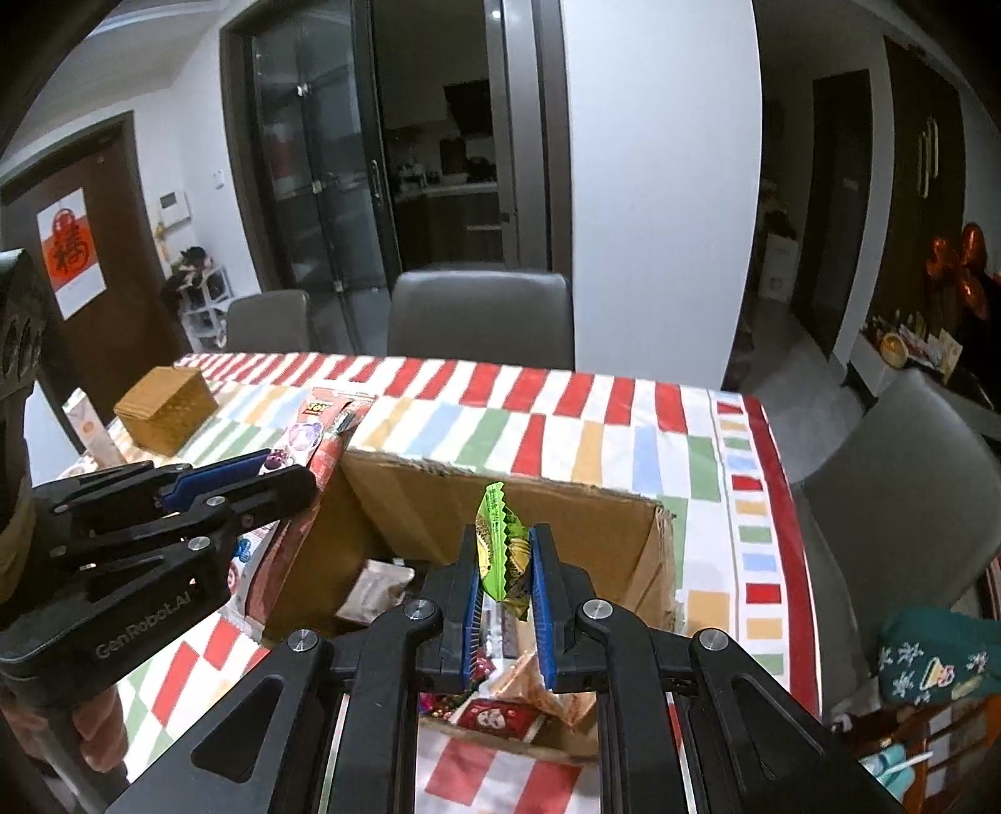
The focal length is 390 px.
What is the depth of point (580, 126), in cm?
87.4
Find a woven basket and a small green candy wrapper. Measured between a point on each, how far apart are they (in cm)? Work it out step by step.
Woven basket: at (189, 402), depth ≈ 53.4 cm
Small green candy wrapper: at (502, 535), depth ≈ 10.2 cm
Gap in the image plane ≈ 59.0 cm
Depth gap = 53.4 - 10.2 = 43.2 cm
Total distance = sqrt(gap in the image plane^2 + depth gap^2) = sqrt(59.0^2 + 43.2^2) = 73.1 cm
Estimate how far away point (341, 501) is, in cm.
27.5
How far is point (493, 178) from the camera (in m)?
2.912
